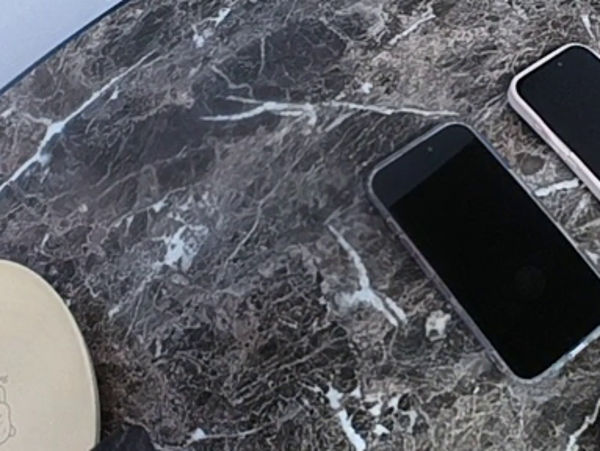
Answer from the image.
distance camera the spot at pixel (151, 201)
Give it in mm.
Approx. 345 millimeters.
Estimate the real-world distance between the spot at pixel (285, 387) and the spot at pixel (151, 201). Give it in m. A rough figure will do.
Approx. 0.15 meters.
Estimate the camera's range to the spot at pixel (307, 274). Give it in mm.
Approx. 302 millimeters.
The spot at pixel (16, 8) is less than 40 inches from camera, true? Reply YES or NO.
YES.
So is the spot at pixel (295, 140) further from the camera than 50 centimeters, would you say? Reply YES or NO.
NO.
